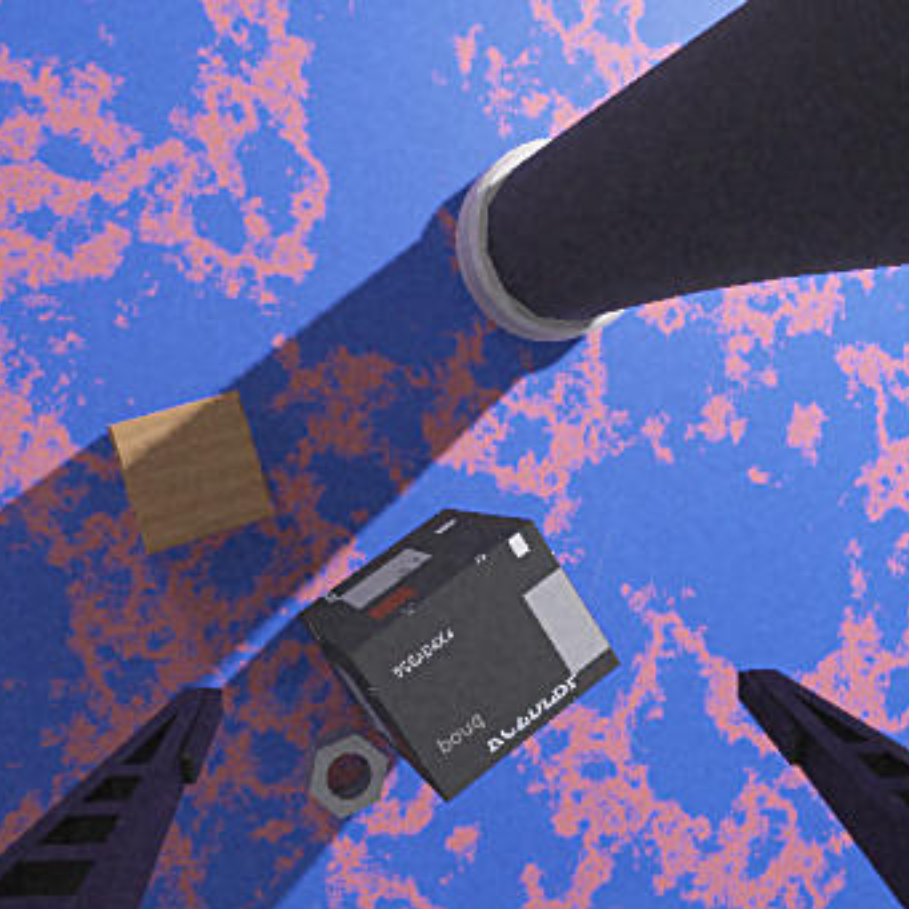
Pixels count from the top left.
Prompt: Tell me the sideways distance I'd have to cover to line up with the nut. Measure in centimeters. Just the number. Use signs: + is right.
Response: -3.1

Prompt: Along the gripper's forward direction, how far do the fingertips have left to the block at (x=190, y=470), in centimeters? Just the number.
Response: 21.0

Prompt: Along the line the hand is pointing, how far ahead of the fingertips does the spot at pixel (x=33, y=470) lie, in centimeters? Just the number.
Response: 24.0

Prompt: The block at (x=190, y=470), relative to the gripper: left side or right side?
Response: left

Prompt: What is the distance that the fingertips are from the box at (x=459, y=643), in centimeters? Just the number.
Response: 18.8

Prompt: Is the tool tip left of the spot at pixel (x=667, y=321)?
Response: Yes.

